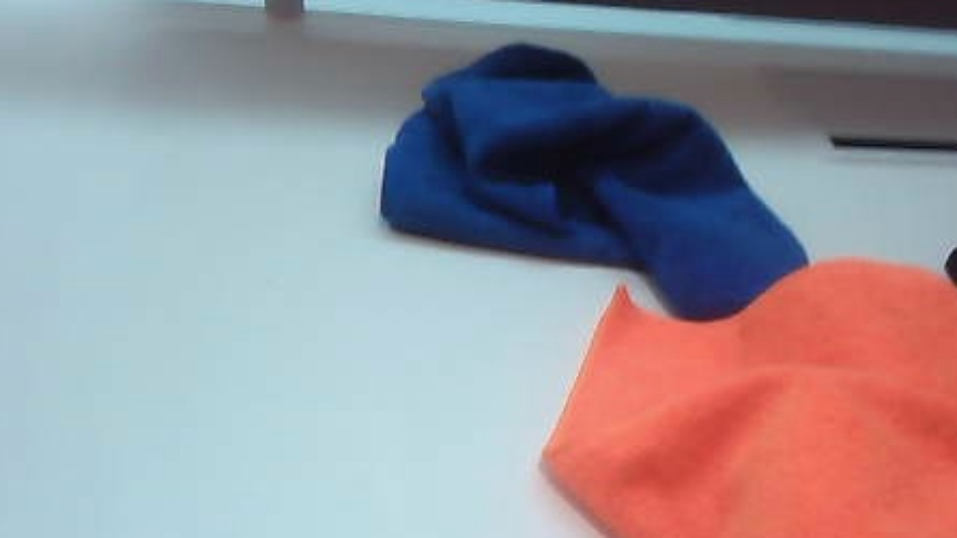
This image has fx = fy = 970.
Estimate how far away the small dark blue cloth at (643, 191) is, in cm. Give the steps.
Physical size ≈ 20.2 cm
Endpoints: (409, 119), (797, 239)
Size in the image = √((797 − 409)² + (239 − 119)²) = 406 px
Distance = focal length × physical size ÷ size in the image = 970 × 20.2 ÷ 406 = 48.3 cm
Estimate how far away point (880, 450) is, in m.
0.300
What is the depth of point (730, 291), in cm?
42.7
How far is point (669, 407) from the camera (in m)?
0.337
